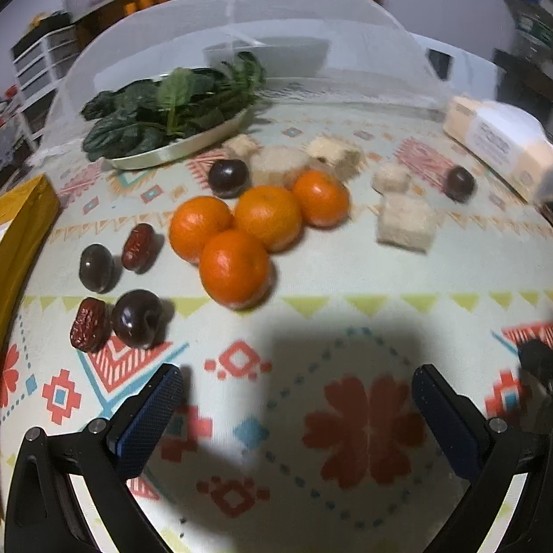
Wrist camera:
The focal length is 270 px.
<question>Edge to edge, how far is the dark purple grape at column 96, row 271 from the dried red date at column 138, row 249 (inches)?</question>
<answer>0.3</answer>
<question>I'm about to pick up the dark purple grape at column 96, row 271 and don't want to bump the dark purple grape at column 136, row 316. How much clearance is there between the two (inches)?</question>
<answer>1.5</answer>
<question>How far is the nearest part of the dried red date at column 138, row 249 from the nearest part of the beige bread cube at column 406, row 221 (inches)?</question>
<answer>5.1</answer>
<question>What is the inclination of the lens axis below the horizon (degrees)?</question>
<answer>55</answer>
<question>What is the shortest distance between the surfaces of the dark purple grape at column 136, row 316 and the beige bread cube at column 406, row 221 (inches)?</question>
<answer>4.6</answer>
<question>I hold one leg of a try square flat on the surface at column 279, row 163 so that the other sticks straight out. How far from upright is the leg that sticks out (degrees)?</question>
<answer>5</answer>
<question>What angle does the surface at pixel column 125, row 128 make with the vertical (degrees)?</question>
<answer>41</answer>
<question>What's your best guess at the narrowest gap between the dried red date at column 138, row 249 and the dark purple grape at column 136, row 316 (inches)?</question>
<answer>1.2</answer>
